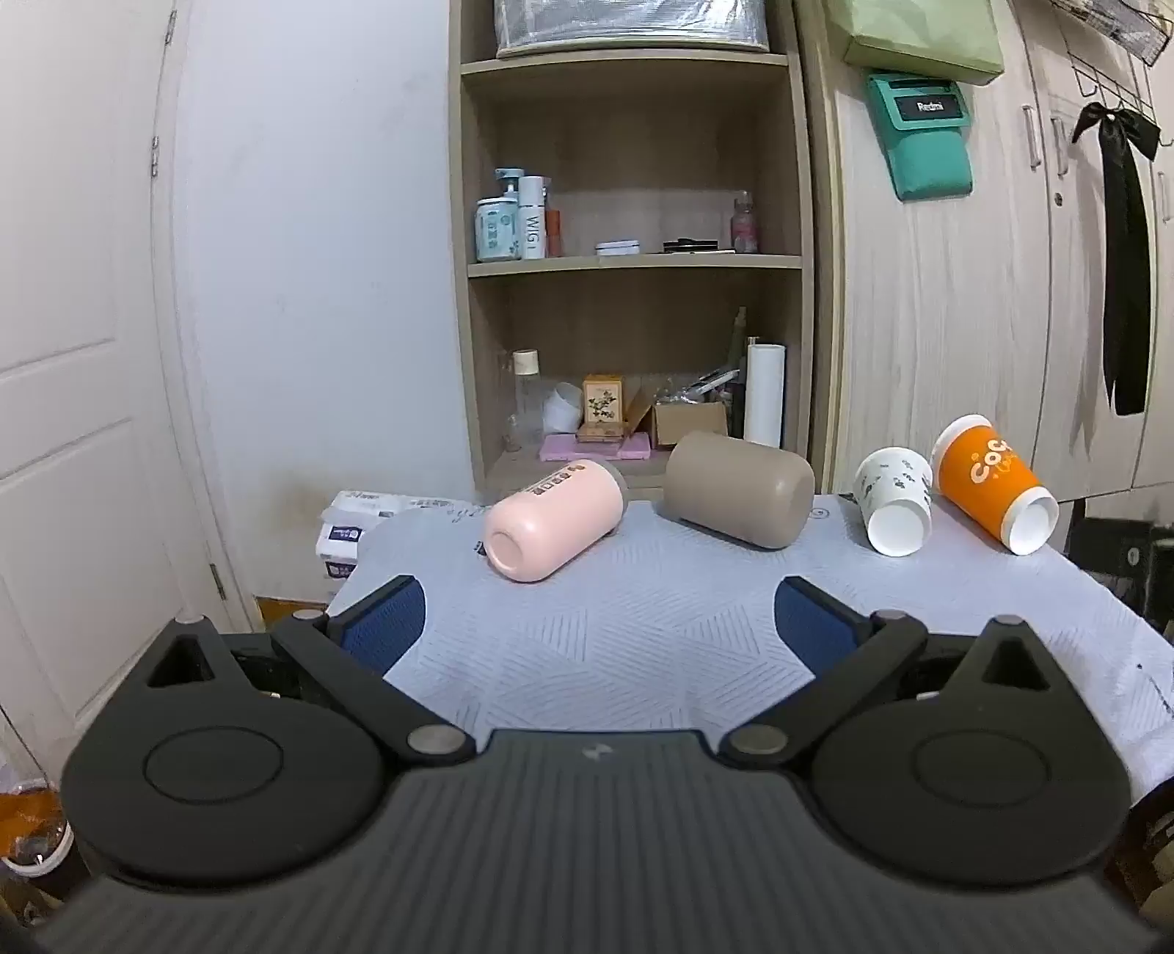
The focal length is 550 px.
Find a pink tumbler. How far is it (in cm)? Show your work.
Pixel: (556, 518)
Edges: (536, 483), (576, 555)
Size in pixels = sqrt((576 - 536)^2 + (555 - 483)^2) = 82 px
Physical size ≈ 5.9 cm
Depth = focal length * physical size / size in pixels = 550 * 5.9 / 82 = 39.6 cm
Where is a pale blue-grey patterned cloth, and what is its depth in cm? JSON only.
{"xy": [654, 630], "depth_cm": 32.0}
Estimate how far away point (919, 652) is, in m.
0.080
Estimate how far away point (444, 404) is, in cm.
114.1
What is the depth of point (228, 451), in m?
1.197
